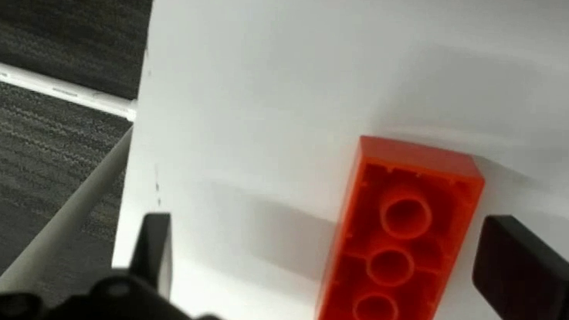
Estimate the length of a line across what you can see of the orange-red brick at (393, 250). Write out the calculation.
True size ≈ 3.4 cm
Endpoints: (336, 235), (453, 266)
Size in the image = √((453 − 336)² + (266 − 235)²) = 121 px
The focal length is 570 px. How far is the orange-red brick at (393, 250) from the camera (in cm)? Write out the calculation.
Distance = focal length × true size / size in the image = 570 × 3.4 / 121 = 16.0 cm
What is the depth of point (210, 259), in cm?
21.2
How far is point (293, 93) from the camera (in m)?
0.180
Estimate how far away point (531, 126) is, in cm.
16.8
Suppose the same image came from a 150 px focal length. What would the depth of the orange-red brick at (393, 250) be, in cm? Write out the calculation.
Distance = focal length × true size / size in the image = 150 × 3.4 / 121 = 4.2 cm
